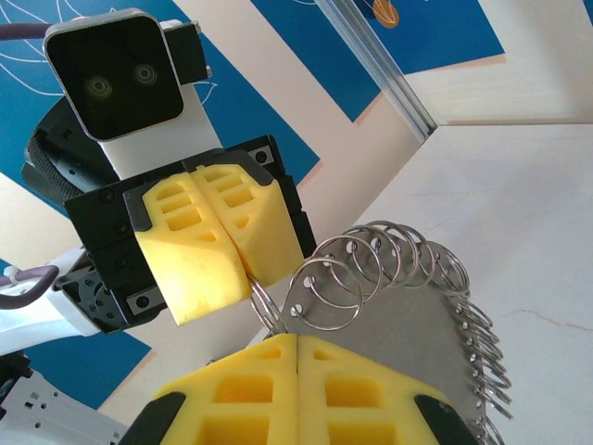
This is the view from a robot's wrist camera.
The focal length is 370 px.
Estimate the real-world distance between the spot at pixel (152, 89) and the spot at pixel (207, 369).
12.0 cm.
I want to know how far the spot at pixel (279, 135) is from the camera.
74.8 cm.
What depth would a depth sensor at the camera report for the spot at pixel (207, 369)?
7.2 cm.
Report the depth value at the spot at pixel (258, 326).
82.8 cm.
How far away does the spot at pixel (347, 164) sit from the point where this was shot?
81.7 cm.
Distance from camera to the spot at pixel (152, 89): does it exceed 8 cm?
Yep.
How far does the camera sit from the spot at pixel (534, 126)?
59.2 cm.
